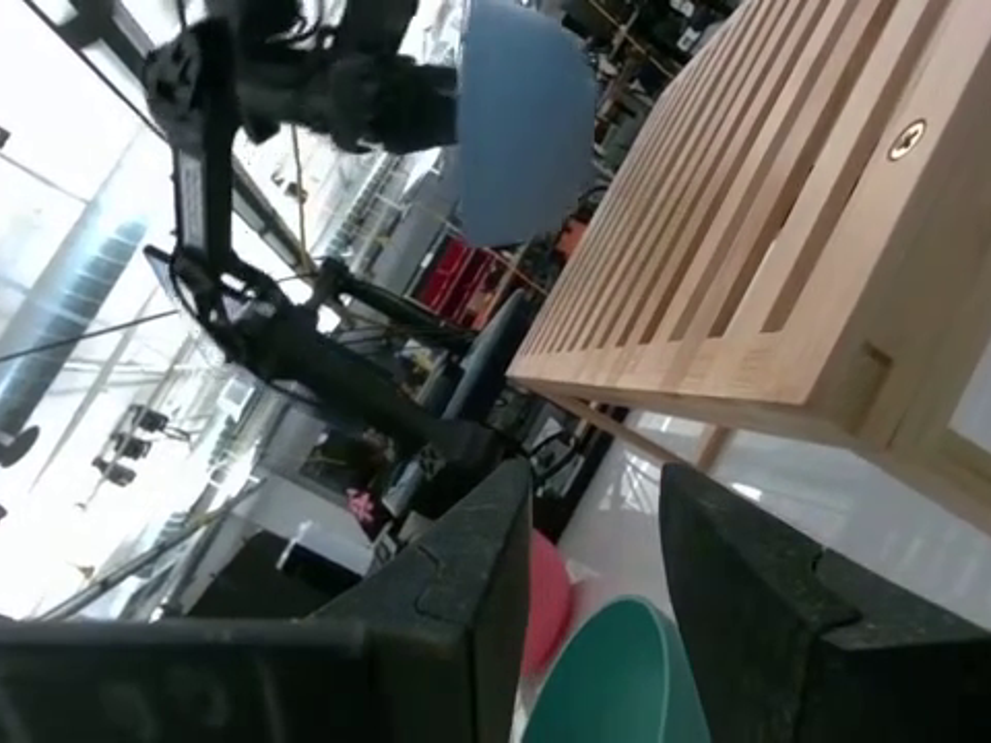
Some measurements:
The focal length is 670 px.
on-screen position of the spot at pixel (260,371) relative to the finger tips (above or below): above
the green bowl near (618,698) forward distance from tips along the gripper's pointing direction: 19.4 centimetres
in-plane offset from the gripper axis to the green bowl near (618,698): 3.6 centimetres to the right / 24.7 centimetres down
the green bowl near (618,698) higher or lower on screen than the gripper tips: lower
